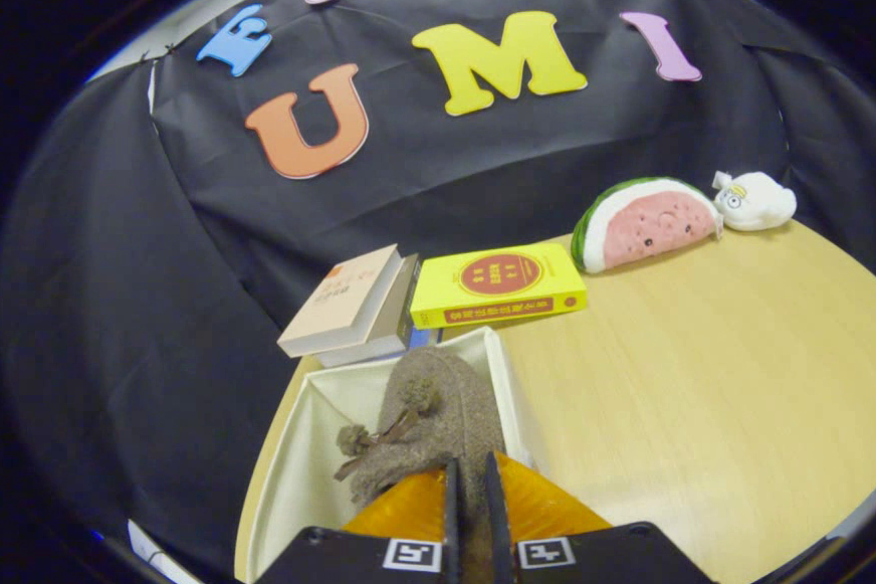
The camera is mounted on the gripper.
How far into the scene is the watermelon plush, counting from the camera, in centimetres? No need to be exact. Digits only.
47
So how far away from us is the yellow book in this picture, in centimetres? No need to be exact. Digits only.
50
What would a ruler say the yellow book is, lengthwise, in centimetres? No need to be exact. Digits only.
27
